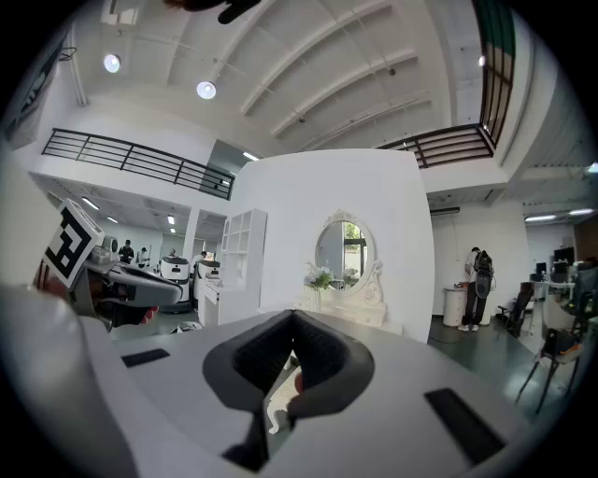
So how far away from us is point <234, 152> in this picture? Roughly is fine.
Approx. 169 in.

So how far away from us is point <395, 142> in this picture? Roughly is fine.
Approx. 95 in.

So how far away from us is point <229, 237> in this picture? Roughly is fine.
Approx. 90 in.

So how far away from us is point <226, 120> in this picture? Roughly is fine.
Approx. 139 in.

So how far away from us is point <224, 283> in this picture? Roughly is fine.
Approx. 79 in.

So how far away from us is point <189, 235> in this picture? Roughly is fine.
Approx. 115 in.

